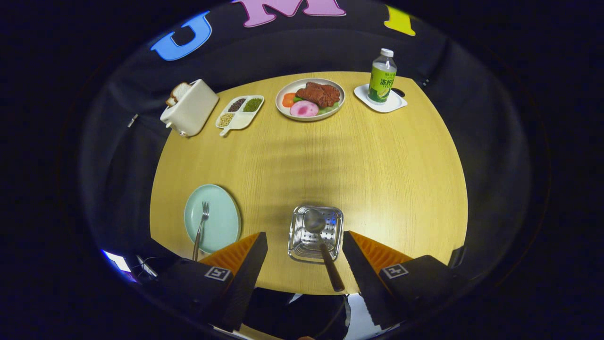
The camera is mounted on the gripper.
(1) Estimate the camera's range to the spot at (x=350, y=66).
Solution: roughly 18.8 inches
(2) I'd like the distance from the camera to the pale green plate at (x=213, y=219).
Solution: roughly 13.3 inches
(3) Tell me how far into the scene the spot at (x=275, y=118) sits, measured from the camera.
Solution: roughly 16.5 inches
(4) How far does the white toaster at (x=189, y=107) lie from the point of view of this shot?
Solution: roughly 14.9 inches
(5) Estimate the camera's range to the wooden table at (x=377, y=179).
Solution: roughly 12.0 inches
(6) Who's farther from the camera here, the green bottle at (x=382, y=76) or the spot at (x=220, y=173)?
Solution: the spot at (x=220, y=173)
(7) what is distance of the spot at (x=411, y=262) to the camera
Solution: roughly 2.5 inches
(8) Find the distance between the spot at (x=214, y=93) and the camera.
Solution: roughly 19.1 inches
